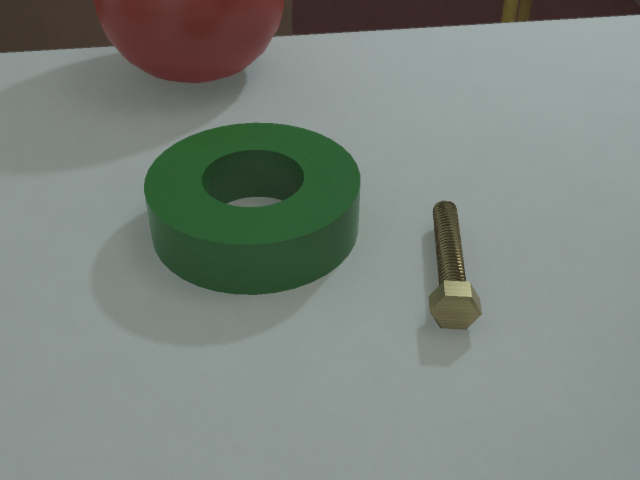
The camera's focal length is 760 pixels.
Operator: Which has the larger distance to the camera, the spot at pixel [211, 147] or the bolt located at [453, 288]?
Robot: Farther: the spot at pixel [211, 147]
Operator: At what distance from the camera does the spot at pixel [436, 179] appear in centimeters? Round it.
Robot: About 27 centimeters.
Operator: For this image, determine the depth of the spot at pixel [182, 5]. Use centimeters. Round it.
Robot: 28 centimeters from the camera.
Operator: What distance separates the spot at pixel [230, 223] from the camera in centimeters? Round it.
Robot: That's 22 centimeters.
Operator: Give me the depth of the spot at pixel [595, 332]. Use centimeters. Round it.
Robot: Somewhere near 21 centimeters.
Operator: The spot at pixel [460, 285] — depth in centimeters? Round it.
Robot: The depth is 21 centimeters.
